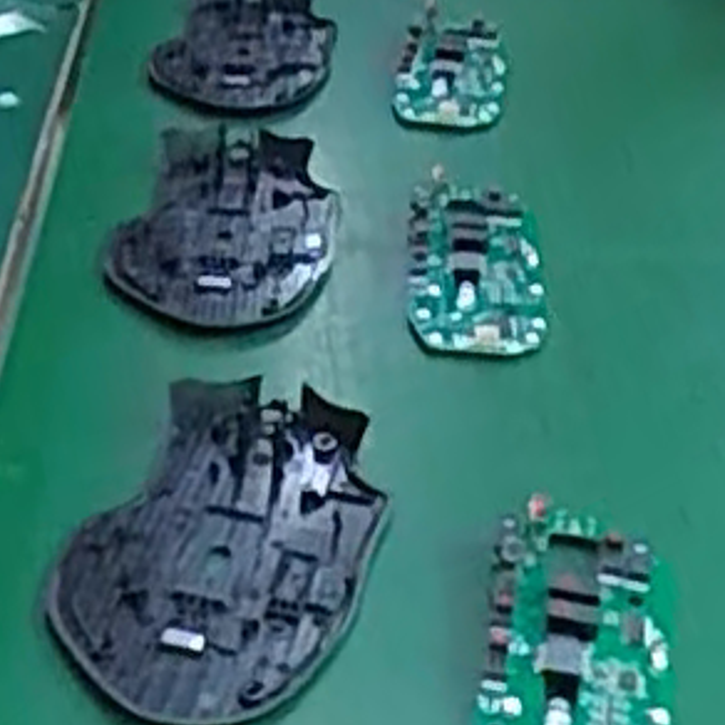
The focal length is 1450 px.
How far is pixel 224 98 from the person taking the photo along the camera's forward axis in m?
0.561

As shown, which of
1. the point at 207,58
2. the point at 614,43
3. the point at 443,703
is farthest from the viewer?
the point at 614,43

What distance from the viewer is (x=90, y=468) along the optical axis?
1.324 ft

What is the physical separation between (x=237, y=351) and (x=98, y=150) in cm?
12.8

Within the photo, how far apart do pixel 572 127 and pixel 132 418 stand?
238 millimetres

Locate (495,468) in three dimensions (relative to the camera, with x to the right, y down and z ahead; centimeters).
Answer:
(3.7, 3.0, 41.7)

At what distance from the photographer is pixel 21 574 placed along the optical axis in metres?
0.376

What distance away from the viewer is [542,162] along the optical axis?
54.3 cm

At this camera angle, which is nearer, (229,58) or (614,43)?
(229,58)

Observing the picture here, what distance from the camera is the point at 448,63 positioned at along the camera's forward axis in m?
0.588

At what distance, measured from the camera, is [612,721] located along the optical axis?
35.1 centimetres

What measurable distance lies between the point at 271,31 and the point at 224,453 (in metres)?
0.250

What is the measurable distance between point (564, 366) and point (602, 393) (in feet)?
0.054

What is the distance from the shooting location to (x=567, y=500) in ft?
1.346

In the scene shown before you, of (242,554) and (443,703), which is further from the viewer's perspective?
(242,554)

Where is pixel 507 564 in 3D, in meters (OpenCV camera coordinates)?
(0.037, 0.052, 0.381)

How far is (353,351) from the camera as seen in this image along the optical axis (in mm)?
459

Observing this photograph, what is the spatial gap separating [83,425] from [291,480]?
0.212 ft

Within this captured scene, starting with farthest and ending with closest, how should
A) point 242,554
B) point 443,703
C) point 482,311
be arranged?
point 482,311, point 242,554, point 443,703

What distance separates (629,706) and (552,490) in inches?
2.92

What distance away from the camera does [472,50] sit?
1.965 ft

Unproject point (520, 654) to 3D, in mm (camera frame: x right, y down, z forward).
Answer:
(38, 71, 362)
